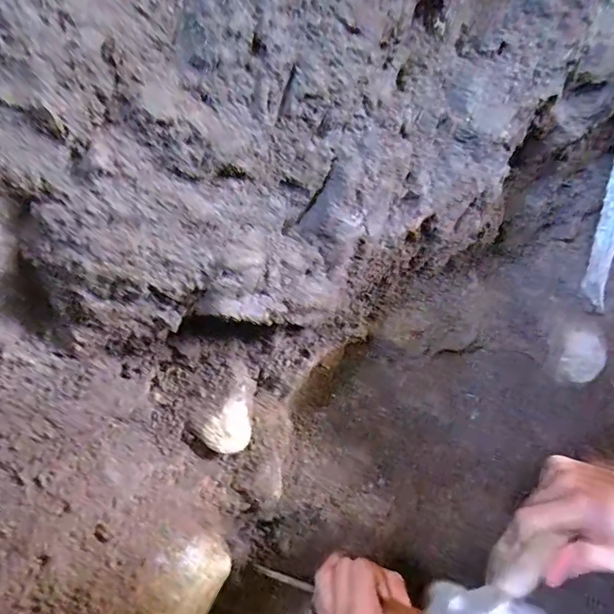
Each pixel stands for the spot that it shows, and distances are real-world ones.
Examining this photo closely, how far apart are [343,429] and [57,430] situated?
1.027 feet

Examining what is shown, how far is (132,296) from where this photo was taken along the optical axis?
336 mm

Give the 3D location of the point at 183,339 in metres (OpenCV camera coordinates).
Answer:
(-0.119, 0.031, 0.432)

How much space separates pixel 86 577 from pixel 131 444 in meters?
0.098

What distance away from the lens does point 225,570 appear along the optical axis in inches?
14.86

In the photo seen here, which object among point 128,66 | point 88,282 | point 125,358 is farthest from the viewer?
point 125,358

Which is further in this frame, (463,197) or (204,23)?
(463,197)

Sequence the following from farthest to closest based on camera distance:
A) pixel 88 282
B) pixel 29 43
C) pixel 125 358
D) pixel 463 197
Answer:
pixel 463 197
pixel 125 358
pixel 88 282
pixel 29 43

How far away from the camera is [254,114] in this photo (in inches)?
11.90

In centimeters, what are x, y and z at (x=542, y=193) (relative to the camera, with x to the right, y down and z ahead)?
(32.4, -15.6, 60.0)

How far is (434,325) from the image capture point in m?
0.567

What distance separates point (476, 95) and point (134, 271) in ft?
1.121

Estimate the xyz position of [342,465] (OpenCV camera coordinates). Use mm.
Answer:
(42, 187, 528)

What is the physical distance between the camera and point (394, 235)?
0.428 metres

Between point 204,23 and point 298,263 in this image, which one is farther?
point 298,263

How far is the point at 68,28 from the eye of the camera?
239mm

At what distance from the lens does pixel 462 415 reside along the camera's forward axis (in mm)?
595

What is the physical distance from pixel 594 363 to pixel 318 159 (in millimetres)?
488

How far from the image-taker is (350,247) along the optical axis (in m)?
0.388

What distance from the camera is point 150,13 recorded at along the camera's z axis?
265 mm

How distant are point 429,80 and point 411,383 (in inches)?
14.11

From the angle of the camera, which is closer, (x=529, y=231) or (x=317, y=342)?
(x=317, y=342)

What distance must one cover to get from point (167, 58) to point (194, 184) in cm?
7.9
